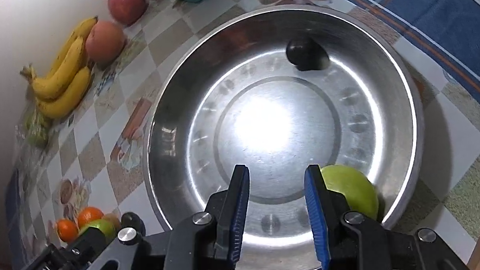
Ranking the objects by how close they appear to the image's bottom edge, closest first, does the dark fruit at (305,54) rank above the green fruit at (352,191)?

no

For the green fruit at (352,191) and the dark fruit at (305,54) to be equally far from the camera by moving only the green fruit at (352,191), should the green fruit at (352,191) go toward the camera or away from the camera?

away from the camera

To slide the green fruit at (352,191) away from the centre of the photo, which side of it should you push on, right or left?

left

Does the dark fruit at (305,54) fail to be nearer the lens than the green fruit at (352,191)?

yes

To remove the part of the blue cloth at (456,2) from the shot by discarding one half, right or left, which half goes?

right

Is it true that the part of the steel bowl at (163,114) is anywhere but the left half of the image?

no

